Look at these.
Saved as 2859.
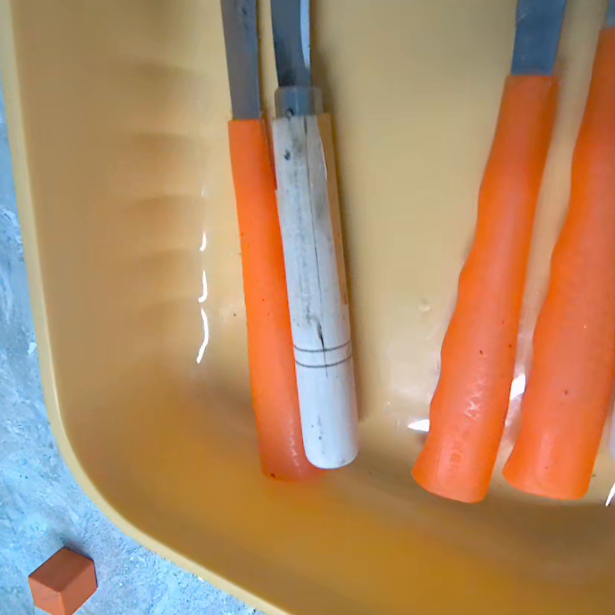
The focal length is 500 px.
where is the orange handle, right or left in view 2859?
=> right
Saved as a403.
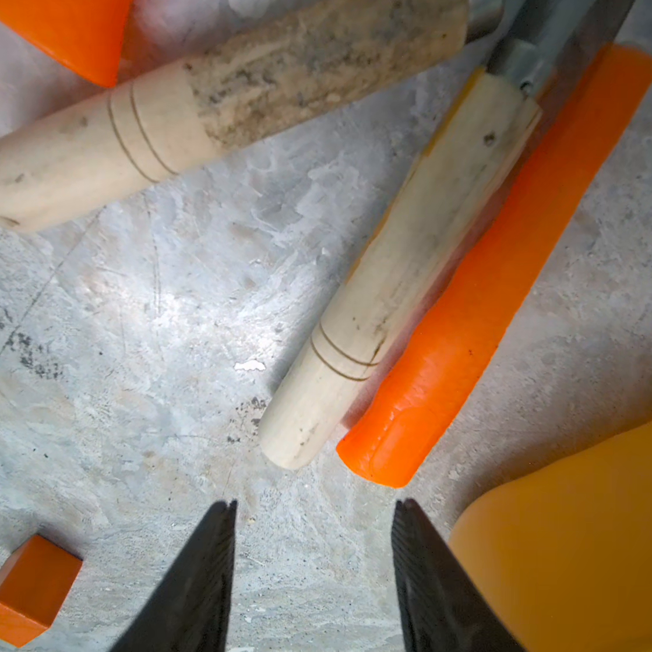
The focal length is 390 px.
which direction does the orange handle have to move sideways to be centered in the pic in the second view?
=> left
